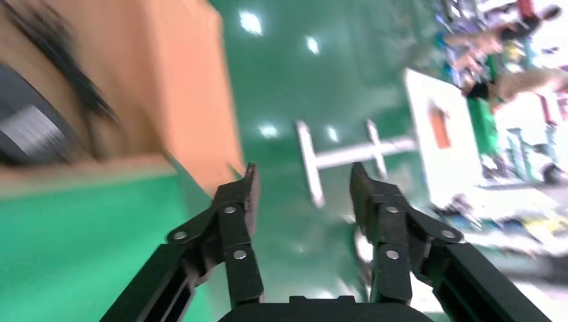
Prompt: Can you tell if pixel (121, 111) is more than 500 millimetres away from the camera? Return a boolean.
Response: False

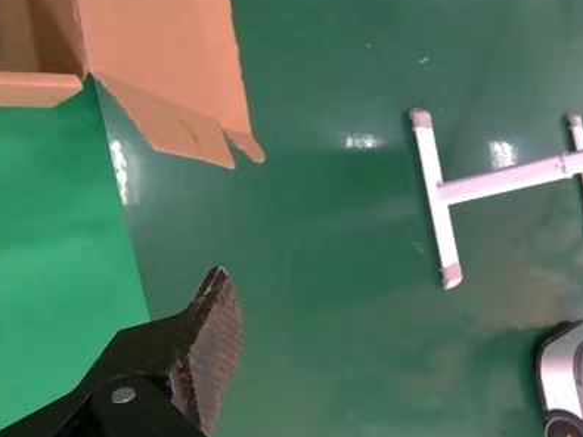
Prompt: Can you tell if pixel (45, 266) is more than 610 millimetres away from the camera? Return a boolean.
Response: False

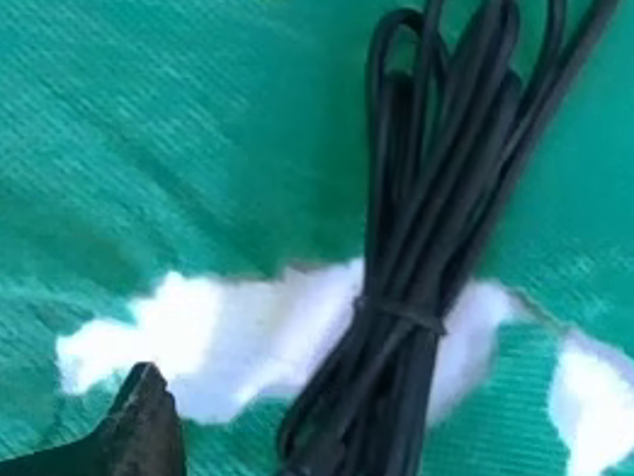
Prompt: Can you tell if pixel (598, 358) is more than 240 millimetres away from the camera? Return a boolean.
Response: False

